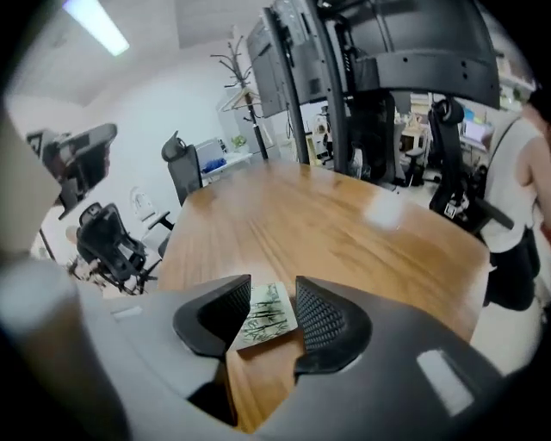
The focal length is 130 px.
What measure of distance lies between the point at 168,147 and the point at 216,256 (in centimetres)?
105.0

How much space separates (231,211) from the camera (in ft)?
1.219

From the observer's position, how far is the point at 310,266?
17.6 cm

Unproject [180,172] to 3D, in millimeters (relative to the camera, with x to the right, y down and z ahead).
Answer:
(-758, -348, 868)

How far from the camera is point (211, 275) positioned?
0.206m

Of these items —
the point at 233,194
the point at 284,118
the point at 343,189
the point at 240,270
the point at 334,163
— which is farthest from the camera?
the point at 284,118

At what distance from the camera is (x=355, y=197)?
268 millimetres

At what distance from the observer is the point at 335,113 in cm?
30.3

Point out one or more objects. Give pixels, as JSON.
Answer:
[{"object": "bamboo print box", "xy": [266, 317]}]

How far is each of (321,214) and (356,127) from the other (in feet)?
2.989

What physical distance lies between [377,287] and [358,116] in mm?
1025

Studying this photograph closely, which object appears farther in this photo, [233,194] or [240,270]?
[233,194]

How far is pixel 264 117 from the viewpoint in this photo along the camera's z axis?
0.803m

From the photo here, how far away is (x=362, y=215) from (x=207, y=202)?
20.20 inches

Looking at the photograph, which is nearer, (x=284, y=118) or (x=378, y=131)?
(x=378, y=131)

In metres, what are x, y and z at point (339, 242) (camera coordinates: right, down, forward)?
(0.102, 0.042, 0.193)

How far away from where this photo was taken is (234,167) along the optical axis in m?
1.091

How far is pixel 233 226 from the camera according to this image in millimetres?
305
